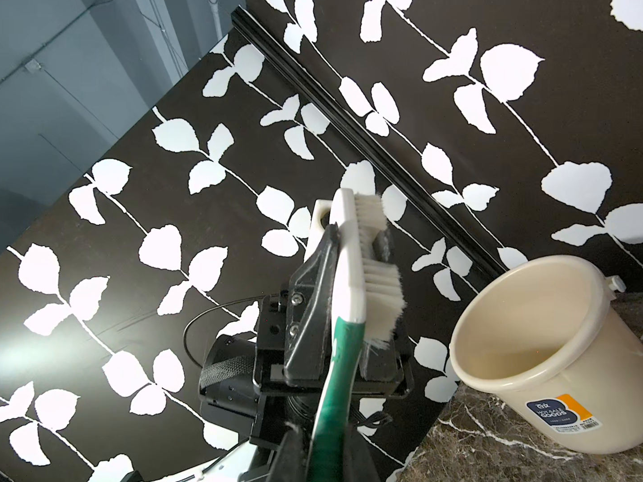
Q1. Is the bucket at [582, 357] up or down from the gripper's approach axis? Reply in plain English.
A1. You'd move down.

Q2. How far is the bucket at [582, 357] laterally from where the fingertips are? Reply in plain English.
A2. Looks like 10.8 inches right.

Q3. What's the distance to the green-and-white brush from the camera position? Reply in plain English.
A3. It's roughly 4.9 inches from the lens.

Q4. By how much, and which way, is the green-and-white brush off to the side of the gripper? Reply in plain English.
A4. It's 0.7 inches right.

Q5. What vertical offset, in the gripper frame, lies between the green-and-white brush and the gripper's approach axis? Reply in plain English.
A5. Shift 0.8 inches up to line up.

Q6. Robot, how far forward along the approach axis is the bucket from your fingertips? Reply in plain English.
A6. Roughly 7.3 inches.

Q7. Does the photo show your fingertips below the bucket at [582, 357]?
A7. Yes.

